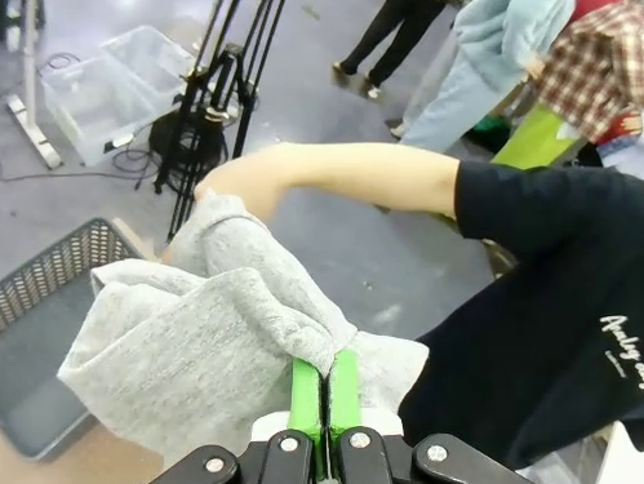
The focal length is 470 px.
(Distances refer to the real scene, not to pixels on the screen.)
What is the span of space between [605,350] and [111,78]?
223.0cm

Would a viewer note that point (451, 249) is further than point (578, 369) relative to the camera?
Yes

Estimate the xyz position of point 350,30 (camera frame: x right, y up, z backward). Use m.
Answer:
(0.196, 1.591, -3.279)

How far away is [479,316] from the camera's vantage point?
27.40 inches

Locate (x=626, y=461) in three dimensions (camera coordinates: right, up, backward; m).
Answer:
(0.791, -0.566, -0.942)

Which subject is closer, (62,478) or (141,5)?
(62,478)

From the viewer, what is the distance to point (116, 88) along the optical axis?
6.608 feet

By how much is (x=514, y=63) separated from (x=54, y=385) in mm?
1609

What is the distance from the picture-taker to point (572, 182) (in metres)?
0.53

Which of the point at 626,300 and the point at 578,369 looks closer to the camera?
the point at 626,300

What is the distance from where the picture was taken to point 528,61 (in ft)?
4.82

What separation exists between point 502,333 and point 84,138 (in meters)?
1.72

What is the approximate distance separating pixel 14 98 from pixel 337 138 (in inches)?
66.26

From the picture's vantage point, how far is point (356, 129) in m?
2.62

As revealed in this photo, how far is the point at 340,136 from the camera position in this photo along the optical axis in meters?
2.52

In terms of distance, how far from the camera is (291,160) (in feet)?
1.61

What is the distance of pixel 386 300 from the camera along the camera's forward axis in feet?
6.69
